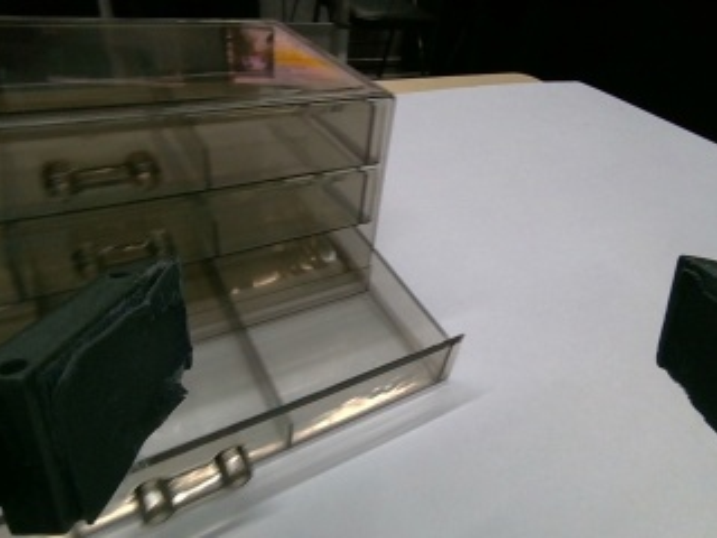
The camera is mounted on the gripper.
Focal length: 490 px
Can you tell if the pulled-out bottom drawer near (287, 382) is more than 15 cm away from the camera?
Yes

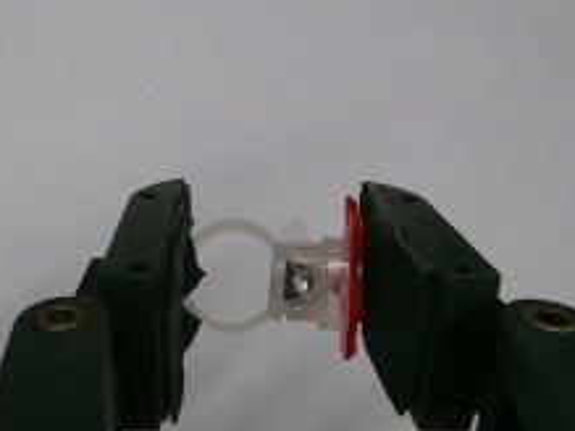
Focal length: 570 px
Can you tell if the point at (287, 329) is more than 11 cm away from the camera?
Yes

